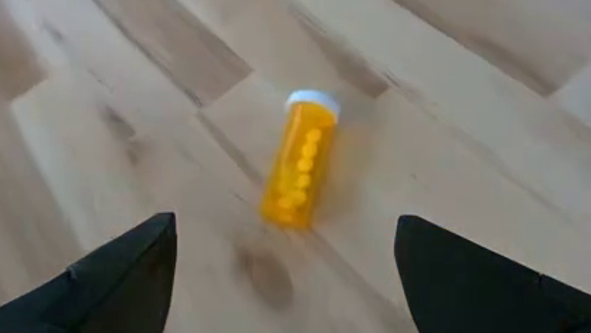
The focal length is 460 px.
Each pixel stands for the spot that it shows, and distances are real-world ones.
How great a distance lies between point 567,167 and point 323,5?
0.158 meters

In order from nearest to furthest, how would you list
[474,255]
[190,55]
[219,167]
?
[474,255]
[219,167]
[190,55]

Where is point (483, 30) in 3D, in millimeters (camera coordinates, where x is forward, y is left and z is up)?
(255, -100, 73)

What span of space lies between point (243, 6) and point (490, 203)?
188mm

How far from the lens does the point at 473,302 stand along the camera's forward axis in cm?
8.0

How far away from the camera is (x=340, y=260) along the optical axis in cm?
20.9

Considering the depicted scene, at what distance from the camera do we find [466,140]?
0.226m

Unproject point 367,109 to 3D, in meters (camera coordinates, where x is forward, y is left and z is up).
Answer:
(0.243, -0.037, 0.030)

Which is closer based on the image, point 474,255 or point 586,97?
point 474,255

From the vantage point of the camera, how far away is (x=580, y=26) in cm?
24.6

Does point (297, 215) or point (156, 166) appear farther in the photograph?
point (156, 166)

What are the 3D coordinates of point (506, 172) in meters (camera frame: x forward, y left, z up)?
(0.216, -0.094, -0.002)

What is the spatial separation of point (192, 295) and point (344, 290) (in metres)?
0.069

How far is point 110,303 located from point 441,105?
205 mm

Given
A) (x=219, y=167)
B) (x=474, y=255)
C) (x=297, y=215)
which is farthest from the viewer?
(x=219, y=167)

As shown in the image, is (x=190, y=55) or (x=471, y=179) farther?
(x=190, y=55)

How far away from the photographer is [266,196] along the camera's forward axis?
0.218 meters

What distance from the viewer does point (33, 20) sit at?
1.068 ft

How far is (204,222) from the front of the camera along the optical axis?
0.227 metres

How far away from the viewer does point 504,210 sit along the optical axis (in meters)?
0.208

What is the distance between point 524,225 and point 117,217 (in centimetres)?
19.2

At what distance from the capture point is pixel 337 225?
0.216 meters

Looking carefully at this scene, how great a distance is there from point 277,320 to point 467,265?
133 mm
